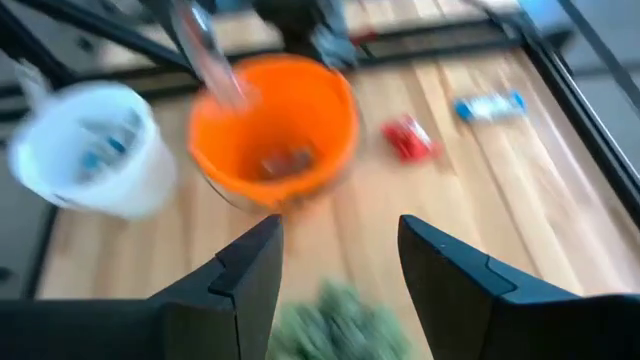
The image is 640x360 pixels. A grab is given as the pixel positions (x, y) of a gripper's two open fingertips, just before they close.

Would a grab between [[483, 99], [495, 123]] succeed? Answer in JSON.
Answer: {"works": true}

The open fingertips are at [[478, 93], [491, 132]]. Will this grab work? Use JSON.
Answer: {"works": true}

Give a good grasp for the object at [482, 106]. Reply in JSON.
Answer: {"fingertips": [[483, 94], [501, 127]]}

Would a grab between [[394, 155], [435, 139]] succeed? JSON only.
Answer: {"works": true}

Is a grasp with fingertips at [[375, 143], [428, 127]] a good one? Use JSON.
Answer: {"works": true}

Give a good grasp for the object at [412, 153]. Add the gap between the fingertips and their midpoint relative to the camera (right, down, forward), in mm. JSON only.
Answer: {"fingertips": [[384, 154], [443, 137]], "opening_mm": 88, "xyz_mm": [132, -45, 447]}

